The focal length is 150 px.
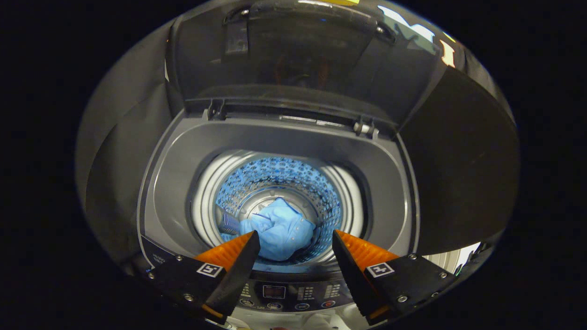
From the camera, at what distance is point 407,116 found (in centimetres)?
18.3

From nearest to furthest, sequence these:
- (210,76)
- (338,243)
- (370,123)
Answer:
(338,243) → (210,76) → (370,123)

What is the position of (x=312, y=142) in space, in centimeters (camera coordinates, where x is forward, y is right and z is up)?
(21.8, 2.8, 3.8)

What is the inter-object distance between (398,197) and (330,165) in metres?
0.132

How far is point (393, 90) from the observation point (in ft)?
0.512

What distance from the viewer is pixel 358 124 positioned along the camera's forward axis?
8.05 inches

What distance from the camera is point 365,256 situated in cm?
8.6

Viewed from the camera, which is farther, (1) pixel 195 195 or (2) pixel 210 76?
(1) pixel 195 195

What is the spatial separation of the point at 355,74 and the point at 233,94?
16.4 centimetres

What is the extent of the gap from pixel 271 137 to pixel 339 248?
0.588ft

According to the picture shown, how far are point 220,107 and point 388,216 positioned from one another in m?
0.296

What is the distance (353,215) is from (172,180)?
0.915 feet

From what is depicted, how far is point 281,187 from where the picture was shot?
28.7cm

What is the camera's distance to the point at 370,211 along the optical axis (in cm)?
21.1

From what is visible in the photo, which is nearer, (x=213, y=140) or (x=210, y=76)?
(x=210, y=76)

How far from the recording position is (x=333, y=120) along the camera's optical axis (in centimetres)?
21.0

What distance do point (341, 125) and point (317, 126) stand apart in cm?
4.1

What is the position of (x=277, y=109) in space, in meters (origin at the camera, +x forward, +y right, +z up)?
(0.201, -0.023, 0.090)

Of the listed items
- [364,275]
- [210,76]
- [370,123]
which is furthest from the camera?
[370,123]

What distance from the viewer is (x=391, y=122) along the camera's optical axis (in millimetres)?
200

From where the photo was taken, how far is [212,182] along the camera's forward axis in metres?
0.234

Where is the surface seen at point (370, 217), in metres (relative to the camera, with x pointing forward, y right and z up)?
(0.206, 0.121, -0.095)

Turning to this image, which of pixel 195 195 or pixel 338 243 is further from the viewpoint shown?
pixel 195 195
